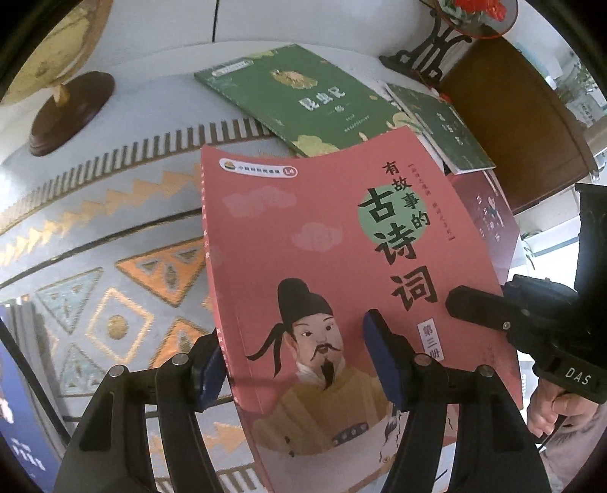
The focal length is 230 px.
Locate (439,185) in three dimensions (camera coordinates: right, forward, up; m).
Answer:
(0.096, 0.137, 0.047)

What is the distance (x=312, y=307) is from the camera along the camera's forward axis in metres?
0.113

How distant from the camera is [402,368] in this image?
0.068 meters

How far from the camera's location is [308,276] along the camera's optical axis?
121 millimetres

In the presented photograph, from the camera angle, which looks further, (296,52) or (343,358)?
(296,52)

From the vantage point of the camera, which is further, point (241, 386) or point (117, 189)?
point (117, 189)

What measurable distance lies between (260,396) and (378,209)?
129mm

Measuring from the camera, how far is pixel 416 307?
0.121m

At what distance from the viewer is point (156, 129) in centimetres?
16.1

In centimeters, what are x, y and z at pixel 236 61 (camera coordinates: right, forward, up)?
(-7.7, 19.9, 22.7)

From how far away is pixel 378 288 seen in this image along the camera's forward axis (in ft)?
0.421

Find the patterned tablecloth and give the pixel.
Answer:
[125,273]

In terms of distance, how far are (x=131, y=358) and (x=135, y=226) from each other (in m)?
0.094

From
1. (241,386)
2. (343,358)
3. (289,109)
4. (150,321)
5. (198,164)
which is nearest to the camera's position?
(241,386)

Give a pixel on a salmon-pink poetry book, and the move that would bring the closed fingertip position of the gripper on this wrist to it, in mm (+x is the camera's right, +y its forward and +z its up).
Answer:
(341,273), offset (23, -3, 23)

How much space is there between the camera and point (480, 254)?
11.4 centimetres

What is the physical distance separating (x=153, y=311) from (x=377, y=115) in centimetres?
28.7

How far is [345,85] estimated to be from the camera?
0.228 meters

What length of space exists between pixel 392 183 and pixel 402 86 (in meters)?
0.315

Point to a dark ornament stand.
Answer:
[424, 52]
